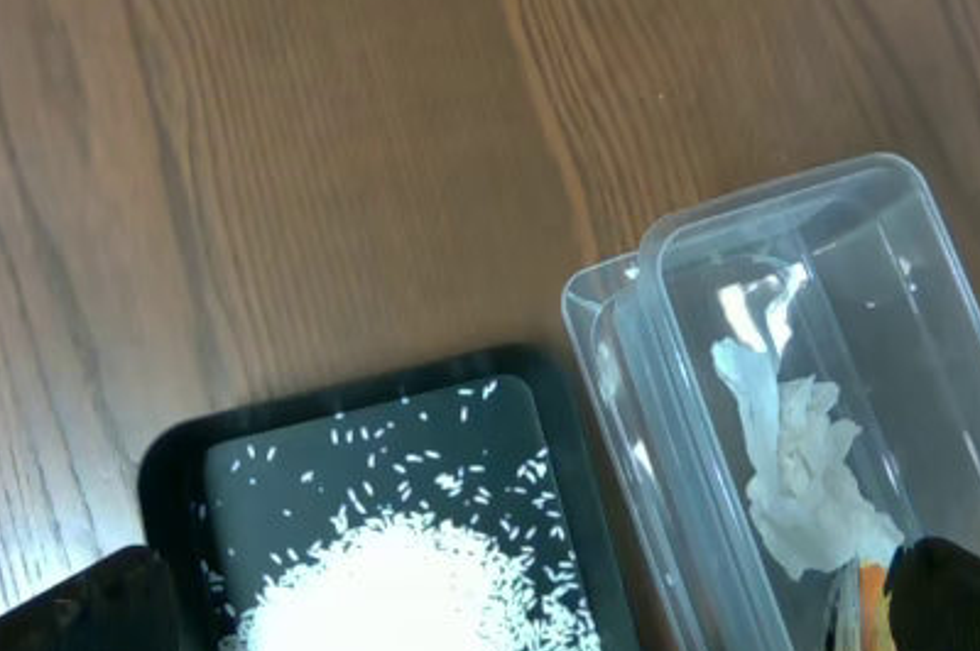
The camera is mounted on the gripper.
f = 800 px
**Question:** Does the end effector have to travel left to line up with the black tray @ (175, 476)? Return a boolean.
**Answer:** True

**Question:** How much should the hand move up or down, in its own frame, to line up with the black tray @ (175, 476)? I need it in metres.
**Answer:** Down by 0.157 m.

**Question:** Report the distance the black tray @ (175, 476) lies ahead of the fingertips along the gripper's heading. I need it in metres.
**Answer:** 0.219 m.

